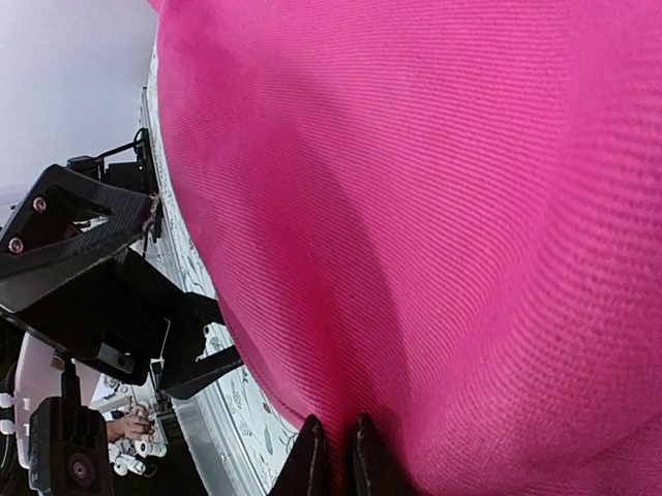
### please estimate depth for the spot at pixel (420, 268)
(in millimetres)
Maybe 85 mm.

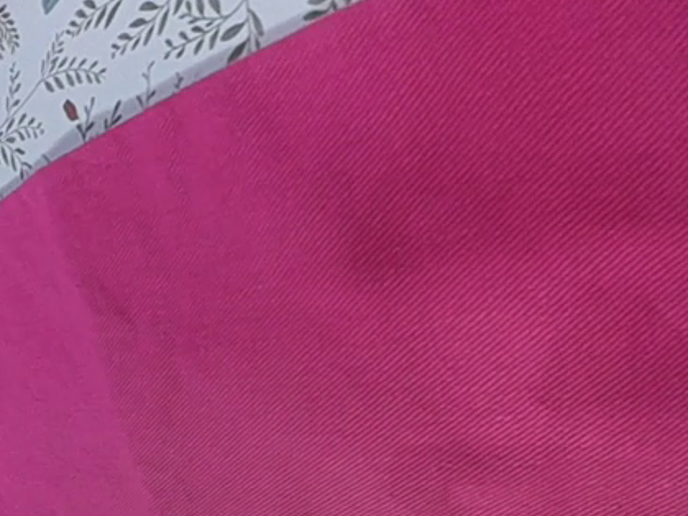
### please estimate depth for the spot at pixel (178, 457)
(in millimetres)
Maybe 178 mm.

